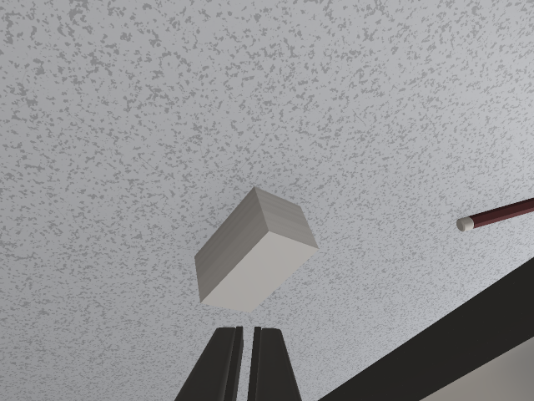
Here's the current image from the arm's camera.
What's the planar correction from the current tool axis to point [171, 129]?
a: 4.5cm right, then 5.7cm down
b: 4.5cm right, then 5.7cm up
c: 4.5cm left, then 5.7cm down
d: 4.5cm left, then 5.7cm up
d
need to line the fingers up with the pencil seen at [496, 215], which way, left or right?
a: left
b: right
b
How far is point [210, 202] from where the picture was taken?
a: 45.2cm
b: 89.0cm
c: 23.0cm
c
